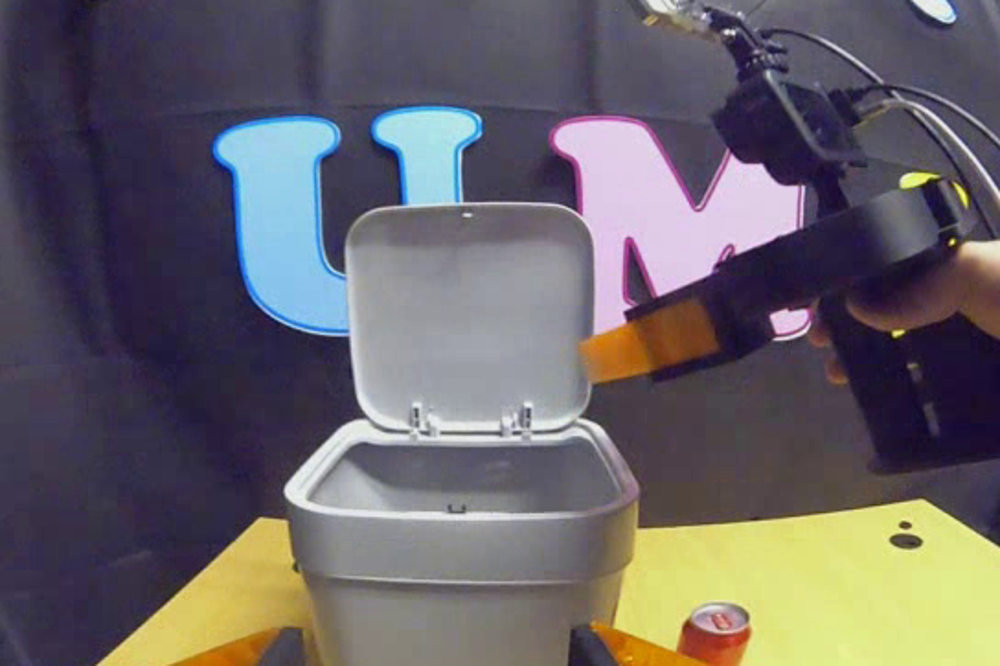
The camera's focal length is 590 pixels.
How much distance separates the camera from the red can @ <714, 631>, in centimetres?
42.3
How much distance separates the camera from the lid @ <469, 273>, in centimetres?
45.5
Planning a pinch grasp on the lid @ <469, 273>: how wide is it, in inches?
7.8
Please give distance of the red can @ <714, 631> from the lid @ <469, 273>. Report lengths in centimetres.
40.7
